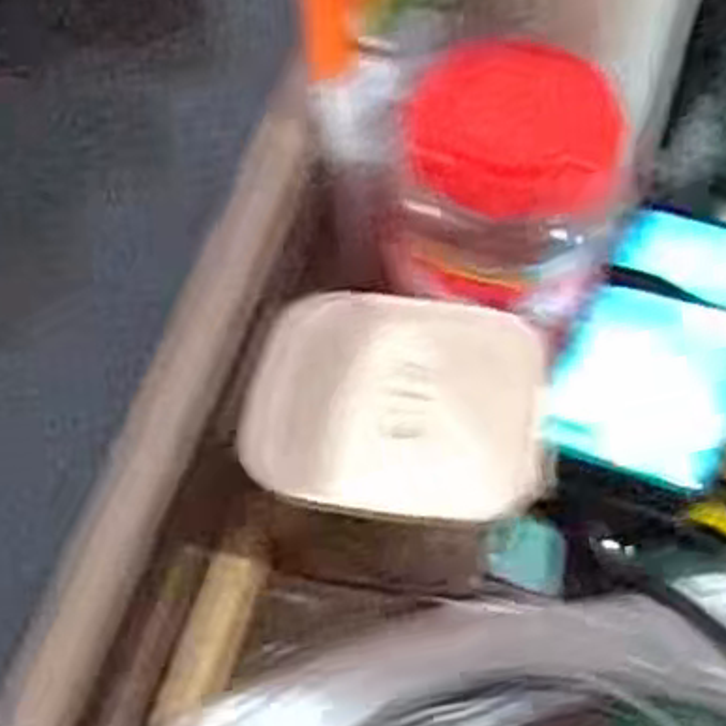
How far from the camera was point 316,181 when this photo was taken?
0.53m

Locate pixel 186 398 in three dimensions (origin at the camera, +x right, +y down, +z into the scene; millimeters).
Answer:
(-61, 13, 428)

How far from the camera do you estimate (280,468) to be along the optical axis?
459 millimetres

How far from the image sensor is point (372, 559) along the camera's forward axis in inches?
19.49

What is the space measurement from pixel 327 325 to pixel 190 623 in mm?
130

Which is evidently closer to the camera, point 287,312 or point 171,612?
point 171,612

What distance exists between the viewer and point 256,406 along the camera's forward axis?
0.47 meters

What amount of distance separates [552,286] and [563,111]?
6.9cm

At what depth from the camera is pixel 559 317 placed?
0.53 m

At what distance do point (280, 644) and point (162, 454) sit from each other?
113 millimetres

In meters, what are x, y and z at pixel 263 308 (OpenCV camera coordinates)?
(-0.040, -0.021, 0.493)

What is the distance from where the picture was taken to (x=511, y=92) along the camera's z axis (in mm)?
505

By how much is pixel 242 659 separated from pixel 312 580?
4.3 cm

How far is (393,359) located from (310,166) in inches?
3.80

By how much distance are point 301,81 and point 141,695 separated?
24.7cm

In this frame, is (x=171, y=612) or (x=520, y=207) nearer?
(x=171, y=612)

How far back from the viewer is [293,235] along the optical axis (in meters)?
0.52

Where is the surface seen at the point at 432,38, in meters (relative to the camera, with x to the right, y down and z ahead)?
(0.030, -0.140, 0.560)

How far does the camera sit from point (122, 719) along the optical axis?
426 millimetres

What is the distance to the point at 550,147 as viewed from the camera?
1.657 feet
